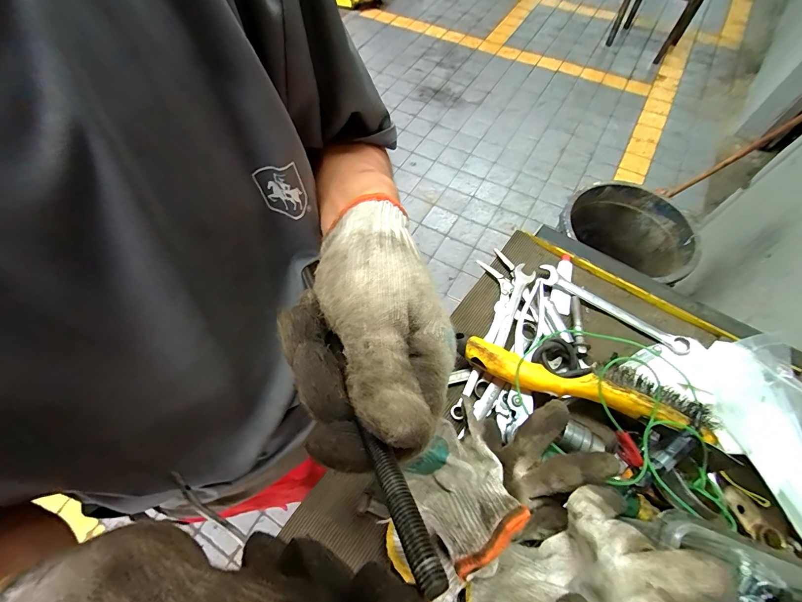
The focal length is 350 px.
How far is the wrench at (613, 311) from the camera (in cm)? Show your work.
Opposite edges: (549, 278), (689, 351)
Physical size parallel to the image plane ≈ 20.1 cm
Size in the image = √((689 - 549)² + (351 - 278)²) = 158 px
Distance from the camera = focal length · physical size / size in the image = 350 · 20.1 / 158 = 44.5 cm
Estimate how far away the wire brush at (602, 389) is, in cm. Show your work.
Opposite edges: (457, 349), (711, 421)
Physical size parallel to the image plane ≈ 27.2 cm
Size in the image = √((711 - 457)² + (421 - 349)²) = 264 px
Distance from the camera = focal length · physical size / size in the image = 350 · 27.2 / 264 = 36.1 cm
